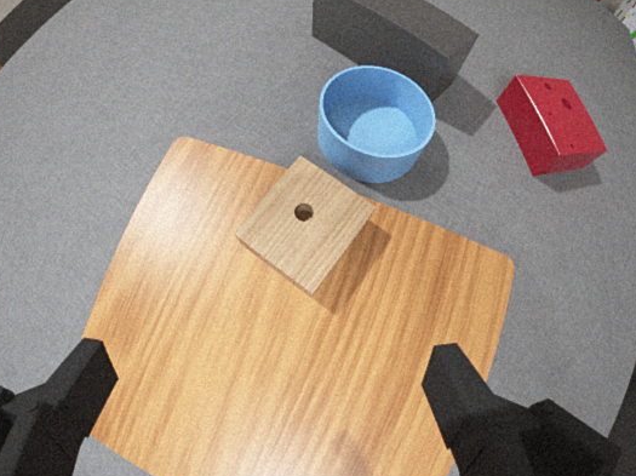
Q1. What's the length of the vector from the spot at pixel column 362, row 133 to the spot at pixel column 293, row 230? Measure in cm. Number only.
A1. 13

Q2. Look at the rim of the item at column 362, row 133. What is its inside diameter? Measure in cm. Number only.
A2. 10

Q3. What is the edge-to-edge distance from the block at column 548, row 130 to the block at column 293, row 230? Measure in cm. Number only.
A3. 21

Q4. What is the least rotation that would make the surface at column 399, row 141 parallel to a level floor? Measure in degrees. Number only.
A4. 0

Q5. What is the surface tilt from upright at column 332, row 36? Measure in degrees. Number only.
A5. 0

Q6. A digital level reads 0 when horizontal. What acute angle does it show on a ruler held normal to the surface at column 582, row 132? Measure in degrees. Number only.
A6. 90

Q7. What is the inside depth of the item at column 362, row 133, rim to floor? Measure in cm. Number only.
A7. 4

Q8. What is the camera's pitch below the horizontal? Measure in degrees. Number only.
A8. 74

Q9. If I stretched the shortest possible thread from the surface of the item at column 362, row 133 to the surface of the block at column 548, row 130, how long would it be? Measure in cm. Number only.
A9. 13

